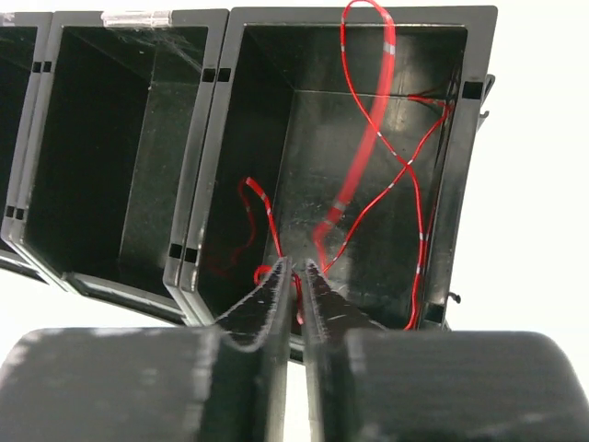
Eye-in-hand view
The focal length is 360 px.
the bin @ column 207, row 157 lateral offset from jaws (cm): 4 to the left
fingertip approach distance the bin @ column 207, row 157 (cm): 5
